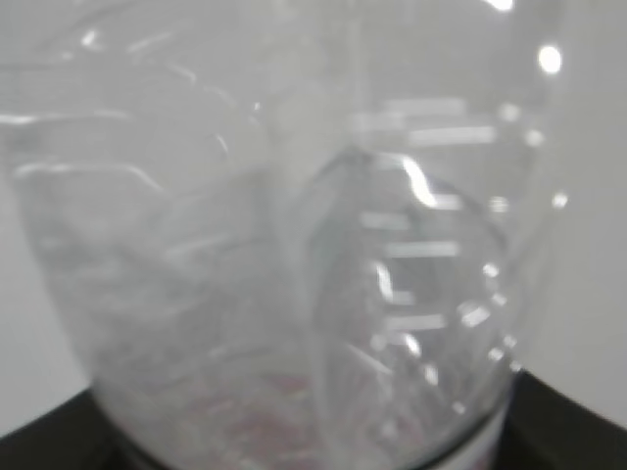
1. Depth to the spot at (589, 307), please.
It's about 27.0 cm away.
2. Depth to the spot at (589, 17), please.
It's about 30.5 cm away.
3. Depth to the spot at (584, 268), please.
It's about 27.5 cm away.
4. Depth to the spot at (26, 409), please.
It's about 24.6 cm away.
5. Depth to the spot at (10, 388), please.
It's about 24.1 cm away.
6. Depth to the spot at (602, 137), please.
It's about 28.8 cm away.
